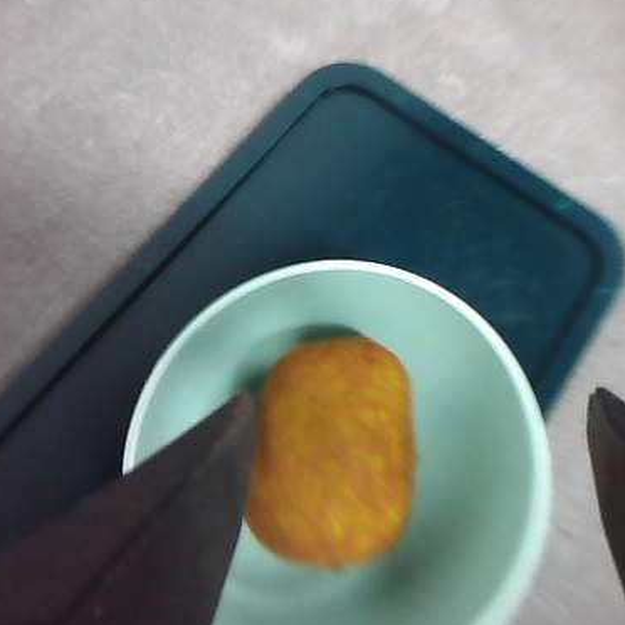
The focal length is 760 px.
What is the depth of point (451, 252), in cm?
31.4
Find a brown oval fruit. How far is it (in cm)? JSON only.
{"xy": [331, 451], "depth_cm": 23.1}
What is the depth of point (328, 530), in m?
0.225
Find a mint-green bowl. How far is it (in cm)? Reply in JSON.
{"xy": [511, 383], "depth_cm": 24.2}
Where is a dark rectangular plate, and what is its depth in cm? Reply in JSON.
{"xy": [380, 180], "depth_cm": 32.4}
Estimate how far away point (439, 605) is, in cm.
22.9
